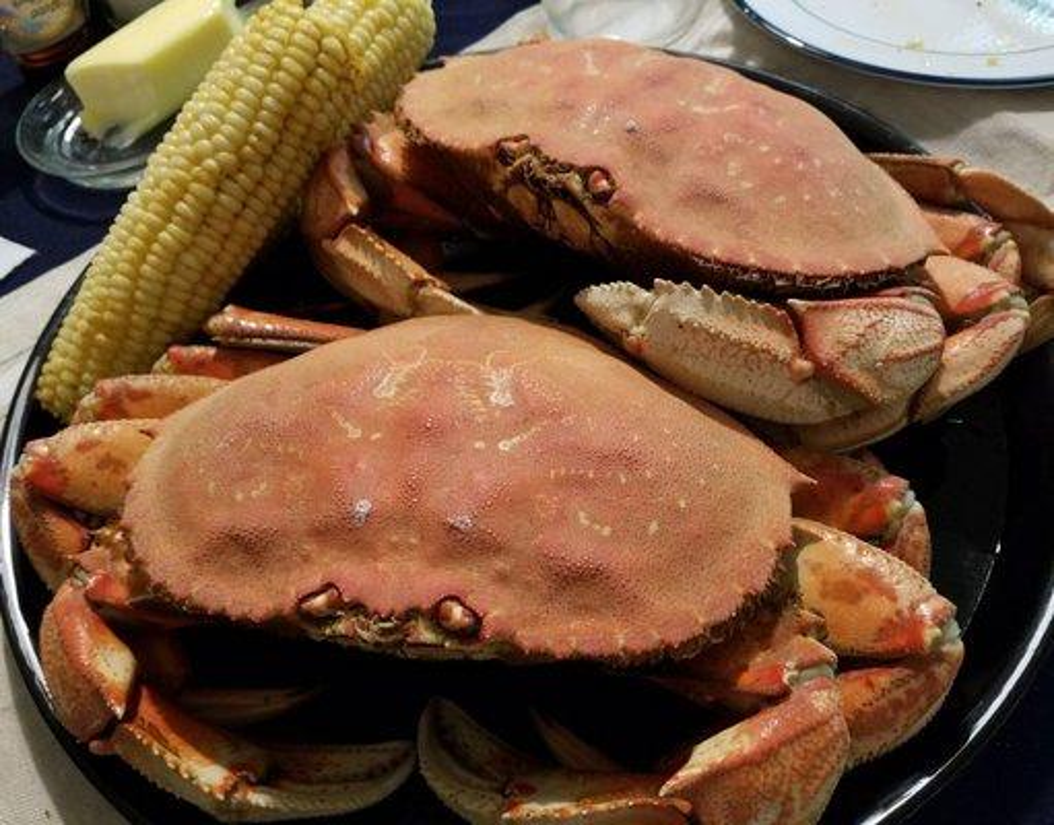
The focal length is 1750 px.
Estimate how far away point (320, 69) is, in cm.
53.5
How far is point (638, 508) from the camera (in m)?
0.442
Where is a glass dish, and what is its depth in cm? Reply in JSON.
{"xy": [79, 147], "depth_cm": 72.2}
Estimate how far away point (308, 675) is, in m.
0.482
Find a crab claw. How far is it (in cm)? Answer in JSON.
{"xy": [774, 347], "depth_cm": 46.7}
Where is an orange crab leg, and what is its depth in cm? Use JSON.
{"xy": [194, 743], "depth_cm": 45.1}
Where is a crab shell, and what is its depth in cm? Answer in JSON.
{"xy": [463, 502], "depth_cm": 43.8}
